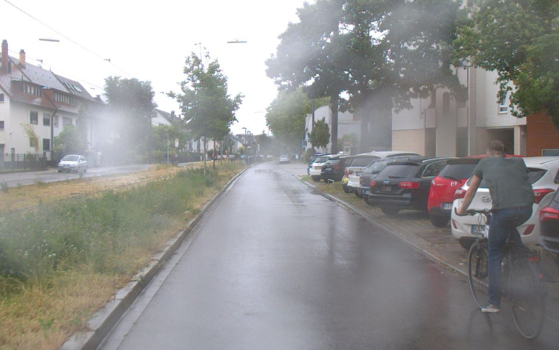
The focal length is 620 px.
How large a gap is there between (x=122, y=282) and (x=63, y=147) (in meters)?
59.8

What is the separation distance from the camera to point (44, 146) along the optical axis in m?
69.3

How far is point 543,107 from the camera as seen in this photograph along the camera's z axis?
22.1 m

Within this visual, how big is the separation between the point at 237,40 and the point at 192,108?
1189cm

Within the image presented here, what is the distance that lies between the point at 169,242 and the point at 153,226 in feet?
2.58

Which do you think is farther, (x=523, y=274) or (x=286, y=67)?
(x=286, y=67)

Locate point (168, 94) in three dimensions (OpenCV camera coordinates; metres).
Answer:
(-5.13, -3.54, 28.45)

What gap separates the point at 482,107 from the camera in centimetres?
4396

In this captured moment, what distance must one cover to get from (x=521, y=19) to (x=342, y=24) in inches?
551

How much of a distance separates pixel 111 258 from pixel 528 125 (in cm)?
2274

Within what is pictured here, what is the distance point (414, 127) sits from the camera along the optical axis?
47.8 metres

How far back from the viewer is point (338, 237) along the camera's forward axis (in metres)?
12.0

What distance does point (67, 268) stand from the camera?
7102 millimetres

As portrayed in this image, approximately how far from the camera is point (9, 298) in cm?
622

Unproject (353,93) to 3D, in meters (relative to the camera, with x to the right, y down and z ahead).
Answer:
(3.42, -3.62, 28.90)

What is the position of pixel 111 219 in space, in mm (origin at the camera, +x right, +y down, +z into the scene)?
(-2745, 683, 10073)

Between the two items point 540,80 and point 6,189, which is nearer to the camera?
point 540,80

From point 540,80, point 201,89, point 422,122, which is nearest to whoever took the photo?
point 540,80

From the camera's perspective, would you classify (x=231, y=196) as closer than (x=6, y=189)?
Yes

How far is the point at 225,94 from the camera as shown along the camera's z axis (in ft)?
100

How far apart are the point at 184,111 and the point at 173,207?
16241mm

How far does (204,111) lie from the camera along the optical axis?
28963 millimetres

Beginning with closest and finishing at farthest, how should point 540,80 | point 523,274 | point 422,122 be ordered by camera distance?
point 523,274, point 540,80, point 422,122
